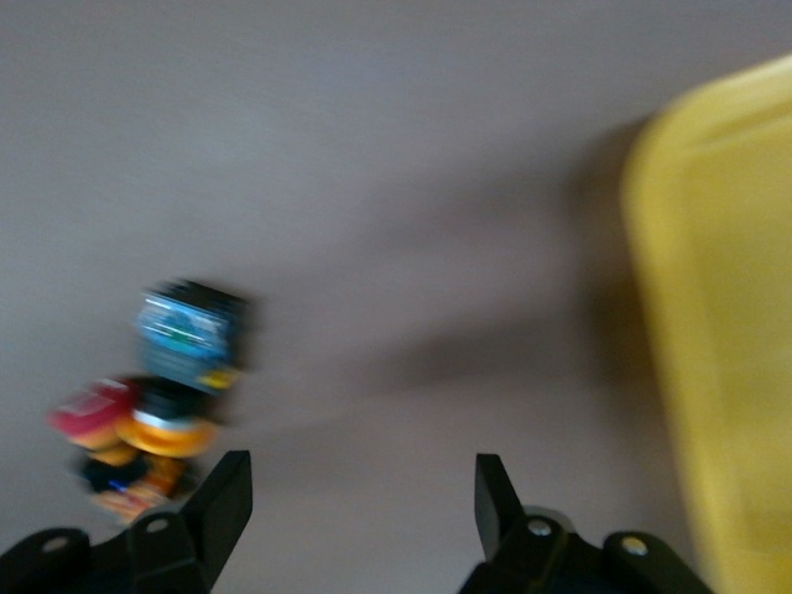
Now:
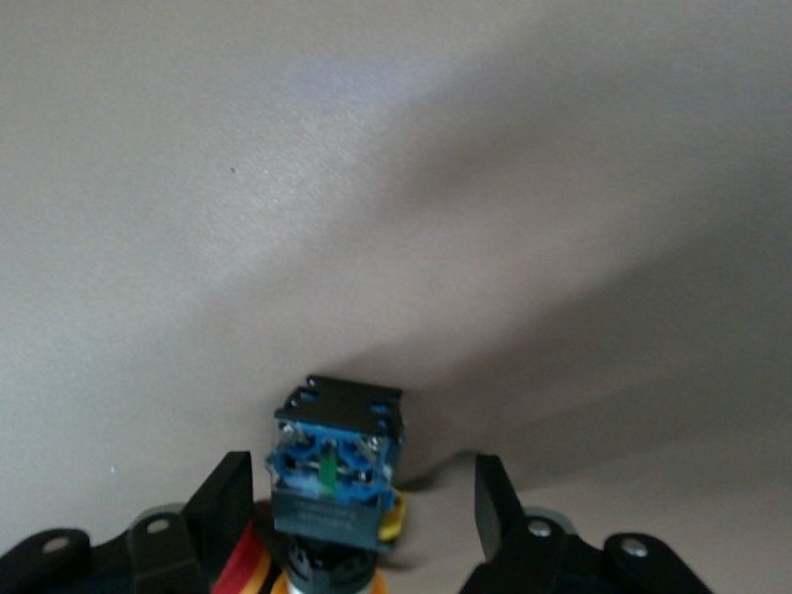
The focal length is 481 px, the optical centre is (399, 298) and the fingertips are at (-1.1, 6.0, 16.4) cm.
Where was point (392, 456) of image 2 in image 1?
[228, 334]
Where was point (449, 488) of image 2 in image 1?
[269, 371]
